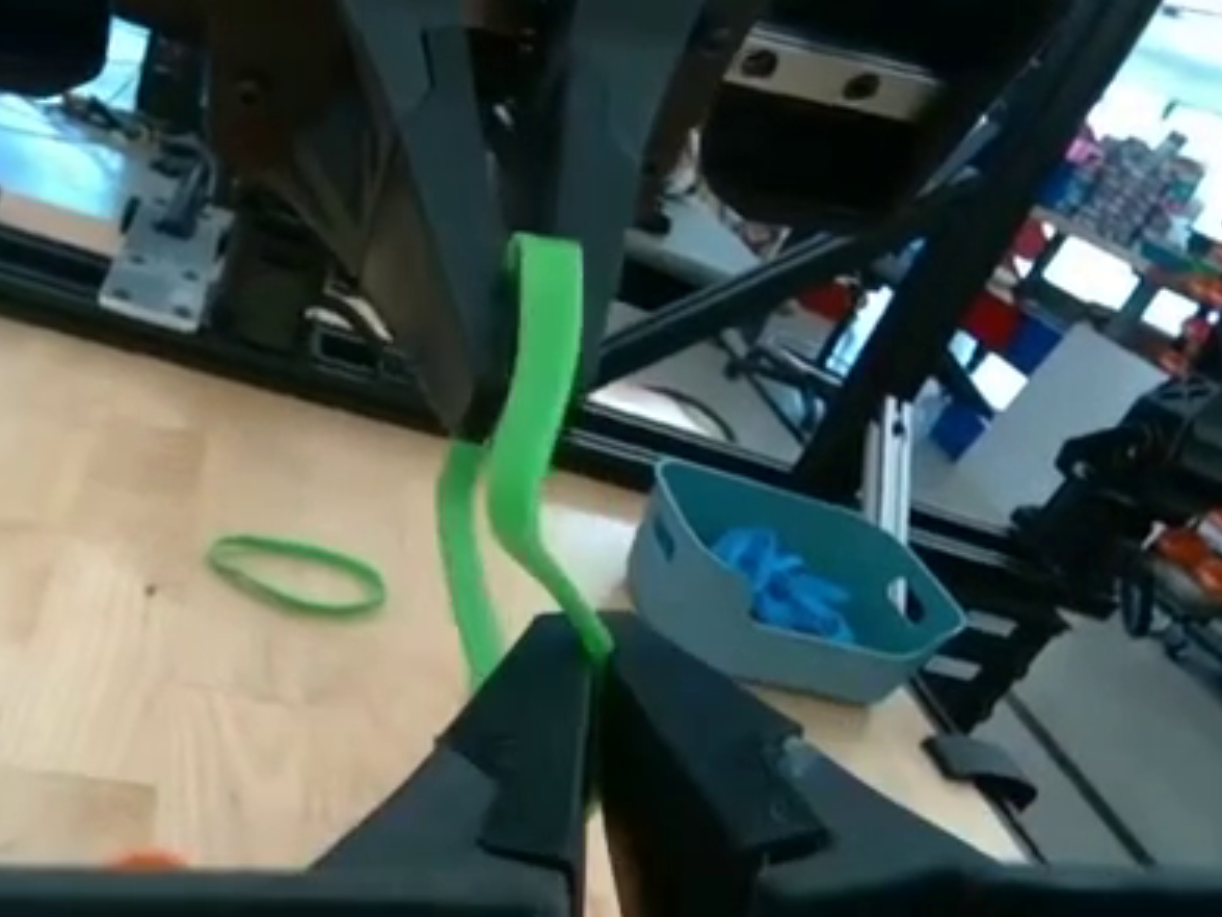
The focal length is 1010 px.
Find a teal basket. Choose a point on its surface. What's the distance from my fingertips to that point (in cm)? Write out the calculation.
Where the fingertips would meet: at (585, 676), depth ≈ 11.0 cm
Teal basket: at (693, 600), depth ≈ 45.2 cm
Forward = object depth - fingertip depth = 45.2 - 11.0 = 34.2 cm
Right of the fingertips ≈ 8.0 cm
Down from the fingertips ≈ 2.6 cm
Distance = √(forward² + right² + down²) = √(34.2² + 8.0² + 2.6²) = 35.2 cm
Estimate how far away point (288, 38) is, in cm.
14.3
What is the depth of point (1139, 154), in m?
3.555
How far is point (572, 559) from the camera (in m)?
0.512
